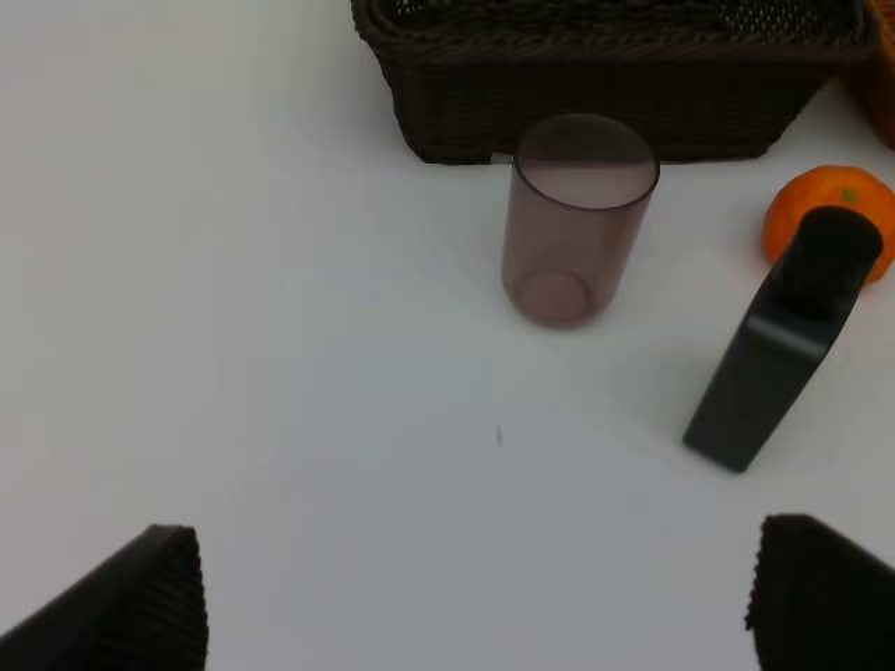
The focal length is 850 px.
How long would the cup be if I held it up to a ruler? Tell me briefly.
I make the cup about 11.0 cm.

Does the cup measure less than 10 cm from side to side?
yep

Identify the one closer to the camera: the cup or the bottle. Tell me briefly.
The bottle is closer.

